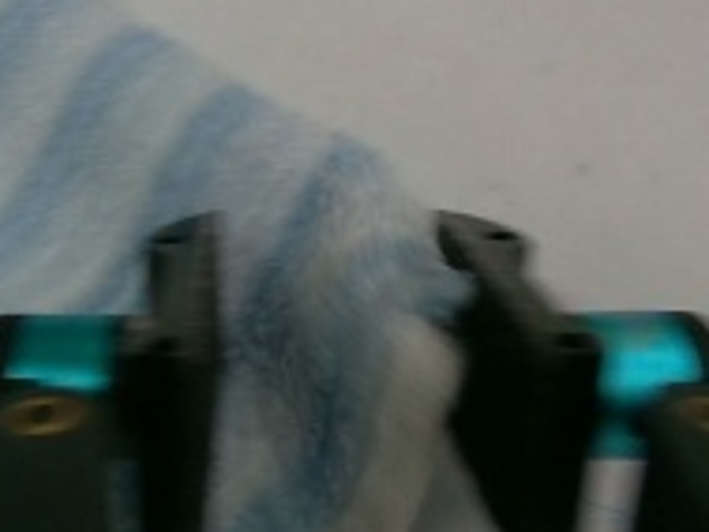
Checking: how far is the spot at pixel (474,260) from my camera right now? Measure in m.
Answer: 0.086 m
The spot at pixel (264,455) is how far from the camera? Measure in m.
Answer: 0.087 m
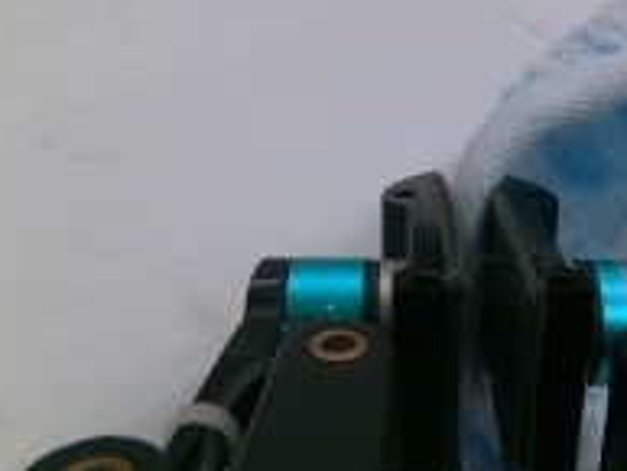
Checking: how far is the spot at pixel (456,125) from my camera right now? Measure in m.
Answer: 0.198 m
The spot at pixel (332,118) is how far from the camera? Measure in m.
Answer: 0.196 m
